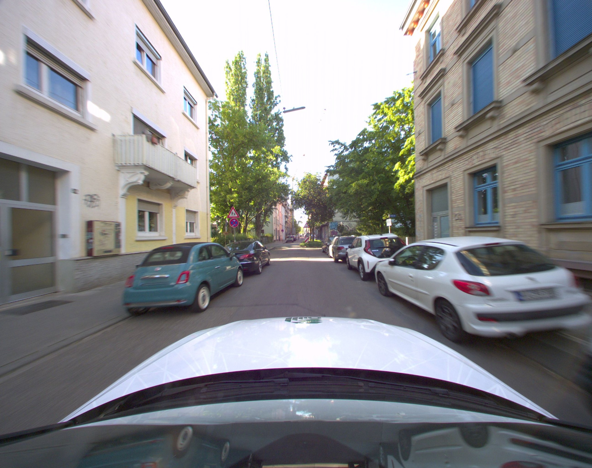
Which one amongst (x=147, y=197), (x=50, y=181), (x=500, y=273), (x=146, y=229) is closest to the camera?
(x=500, y=273)

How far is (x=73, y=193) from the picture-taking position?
6.08 meters

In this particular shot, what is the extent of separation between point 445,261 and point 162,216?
35.6ft

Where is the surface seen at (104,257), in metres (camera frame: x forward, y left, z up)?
(6.81, 6.02, -0.75)

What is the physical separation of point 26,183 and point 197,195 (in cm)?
817

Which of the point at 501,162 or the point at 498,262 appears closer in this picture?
the point at 498,262

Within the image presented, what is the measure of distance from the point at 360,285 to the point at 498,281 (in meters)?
4.17

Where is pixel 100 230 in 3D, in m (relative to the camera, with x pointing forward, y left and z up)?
(6.58, 5.92, 0.07)

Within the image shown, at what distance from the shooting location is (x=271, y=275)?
8.59 meters

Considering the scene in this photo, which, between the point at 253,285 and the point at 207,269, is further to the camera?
the point at 253,285

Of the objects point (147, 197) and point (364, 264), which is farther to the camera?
point (147, 197)

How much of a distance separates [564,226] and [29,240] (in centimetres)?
1318

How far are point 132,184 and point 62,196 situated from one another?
1.91 m

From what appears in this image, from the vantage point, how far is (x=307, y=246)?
2914cm

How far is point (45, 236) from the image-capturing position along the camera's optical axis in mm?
6110

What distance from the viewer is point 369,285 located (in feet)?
22.6

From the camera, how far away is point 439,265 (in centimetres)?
349

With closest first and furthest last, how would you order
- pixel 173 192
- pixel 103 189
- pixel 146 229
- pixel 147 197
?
pixel 103 189, pixel 147 197, pixel 146 229, pixel 173 192

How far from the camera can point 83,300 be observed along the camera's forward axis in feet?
18.1

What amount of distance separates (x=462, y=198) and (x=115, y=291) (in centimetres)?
1145

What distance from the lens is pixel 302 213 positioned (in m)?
33.1

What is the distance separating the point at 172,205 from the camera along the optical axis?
1069 cm

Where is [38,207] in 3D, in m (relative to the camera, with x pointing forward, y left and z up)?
(5.51, 6.51, 0.61)
